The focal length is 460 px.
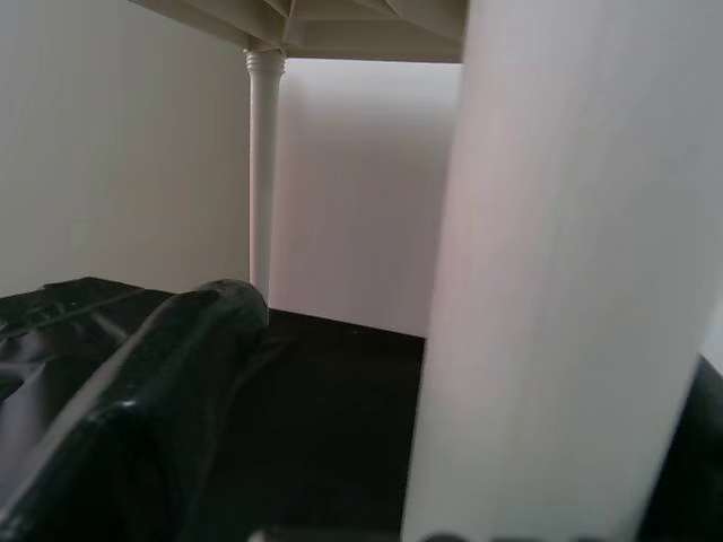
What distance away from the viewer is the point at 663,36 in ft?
0.183

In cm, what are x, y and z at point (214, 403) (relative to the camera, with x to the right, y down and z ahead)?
(-2.2, 2.1, 6.9)

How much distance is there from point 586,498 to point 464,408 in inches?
0.79

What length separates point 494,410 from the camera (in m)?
0.064

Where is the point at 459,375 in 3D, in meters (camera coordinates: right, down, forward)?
(0.014, 0.017, 0.067)

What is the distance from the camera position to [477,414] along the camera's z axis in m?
0.066

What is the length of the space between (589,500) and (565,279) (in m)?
0.031

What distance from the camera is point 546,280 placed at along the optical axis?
2.50 inches

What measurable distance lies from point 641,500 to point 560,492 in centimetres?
1.2

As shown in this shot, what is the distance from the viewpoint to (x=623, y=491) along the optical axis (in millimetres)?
63

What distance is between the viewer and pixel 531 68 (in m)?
0.059

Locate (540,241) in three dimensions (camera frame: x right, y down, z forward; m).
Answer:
(0.025, -0.003, 0.063)

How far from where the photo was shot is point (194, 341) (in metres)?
0.068

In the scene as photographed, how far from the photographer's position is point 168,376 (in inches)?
2.43

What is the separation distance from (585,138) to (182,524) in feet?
0.248

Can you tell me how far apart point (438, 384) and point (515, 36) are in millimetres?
50

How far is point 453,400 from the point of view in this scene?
68 mm
